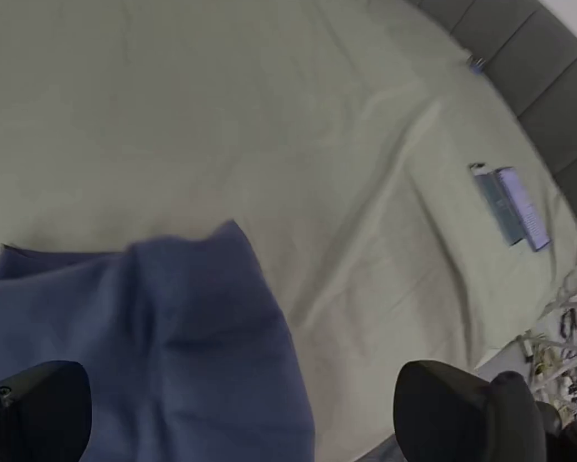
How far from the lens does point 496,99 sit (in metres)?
0.68

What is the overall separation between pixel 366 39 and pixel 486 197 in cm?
39.5

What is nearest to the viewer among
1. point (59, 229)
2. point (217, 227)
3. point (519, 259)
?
point (59, 229)

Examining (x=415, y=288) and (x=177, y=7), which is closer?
(x=415, y=288)

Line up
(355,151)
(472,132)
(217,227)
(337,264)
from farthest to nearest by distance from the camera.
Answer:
(472,132)
(355,151)
(337,264)
(217,227)

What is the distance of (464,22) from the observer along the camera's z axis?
2.249ft

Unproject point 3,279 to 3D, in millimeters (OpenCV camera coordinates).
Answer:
(-196, 37, 157)

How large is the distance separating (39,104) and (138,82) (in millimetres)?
112

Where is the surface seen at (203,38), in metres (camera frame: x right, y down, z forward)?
(-0.112, -0.271, 0.377)

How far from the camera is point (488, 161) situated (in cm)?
55.5

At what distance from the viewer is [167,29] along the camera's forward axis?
14.16 inches

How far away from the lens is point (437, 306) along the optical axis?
32.6 centimetres

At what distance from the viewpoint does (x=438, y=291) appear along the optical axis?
1.103 feet

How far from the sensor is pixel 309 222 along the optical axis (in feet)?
0.99

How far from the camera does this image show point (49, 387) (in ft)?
0.20

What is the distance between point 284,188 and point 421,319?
197mm

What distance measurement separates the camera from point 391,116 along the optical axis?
46.2cm

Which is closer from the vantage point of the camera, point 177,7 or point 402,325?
point 402,325

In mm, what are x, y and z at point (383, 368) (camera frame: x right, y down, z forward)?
(89, 125, 266)

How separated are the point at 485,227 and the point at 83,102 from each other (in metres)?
0.56

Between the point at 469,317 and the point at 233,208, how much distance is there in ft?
1.00

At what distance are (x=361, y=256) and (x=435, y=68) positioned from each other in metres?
0.59

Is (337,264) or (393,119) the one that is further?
(393,119)
